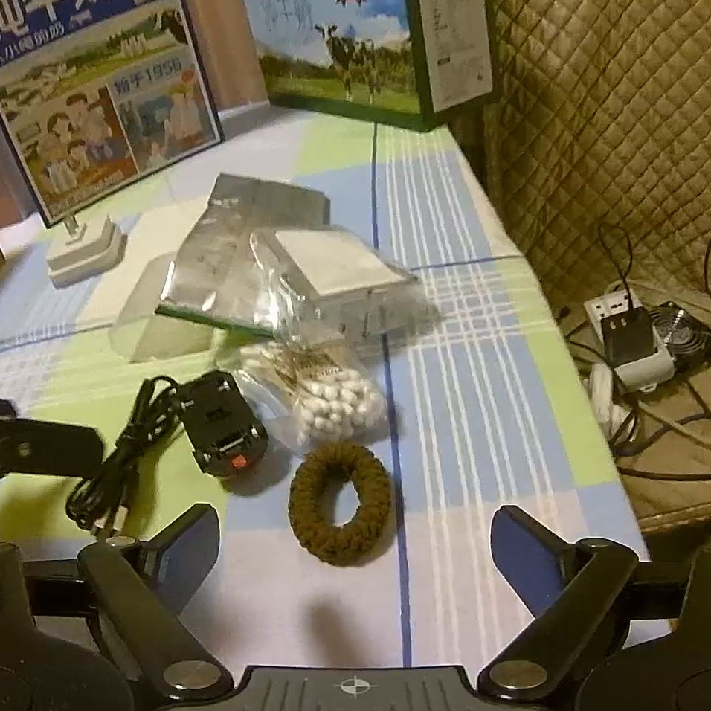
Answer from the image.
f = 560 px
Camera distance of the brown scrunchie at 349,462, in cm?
Somewhere near 22.6 cm.
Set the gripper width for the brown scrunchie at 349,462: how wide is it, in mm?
roughly 41 mm
